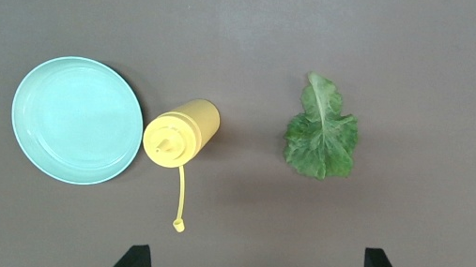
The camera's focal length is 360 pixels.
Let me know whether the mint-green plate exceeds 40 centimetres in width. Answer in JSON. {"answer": false}
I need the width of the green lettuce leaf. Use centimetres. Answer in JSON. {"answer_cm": 10.8}
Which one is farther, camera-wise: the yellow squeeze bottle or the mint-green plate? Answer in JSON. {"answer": "mint-green plate"}
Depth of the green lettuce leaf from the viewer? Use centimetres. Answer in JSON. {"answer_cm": 56.3}
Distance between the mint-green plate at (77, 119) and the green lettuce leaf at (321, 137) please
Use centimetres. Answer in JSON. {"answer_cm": 38.3}
